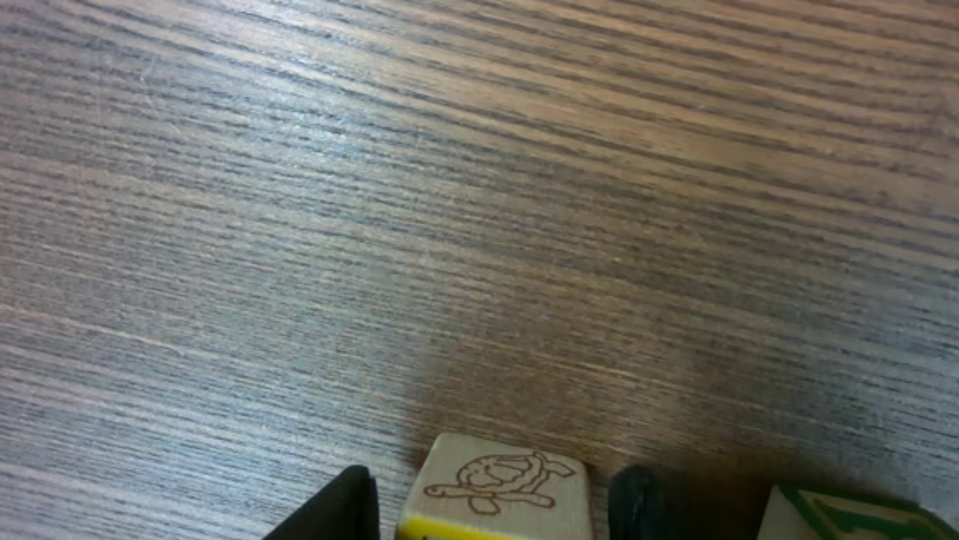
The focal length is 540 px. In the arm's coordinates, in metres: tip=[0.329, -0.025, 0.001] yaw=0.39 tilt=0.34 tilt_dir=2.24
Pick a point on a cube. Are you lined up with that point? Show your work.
Cube: at (495, 529)
Going straight down, the gripper lands at: (498, 494)
Gap right in the image: about 0.001 m
Gap up in the image: about 0.002 m
Image right, in the arm's axes = (cos(yaw), sin(yaw)) = (cos(0.39), sin(0.39)) = (0.925, 0.380)
Image up, in the arm's axes = (-sin(yaw), cos(yaw)) = (-0.380, 0.925)
Move = gap right * image right + gap up * image up = 0.001 * (0.925, 0.380) + 0.002 * (-0.380, 0.925) = (0.000, 0.002) m
New position = tip + move = (0.329, -0.025) + (0.000, 0.002) = (0.329, -0.023) m
Length of the move = sqrt(0.000^2 + 0.002^2) = 0.002 m
Lined up (within 0.02 m)? 0.002 < 0.02, so yes
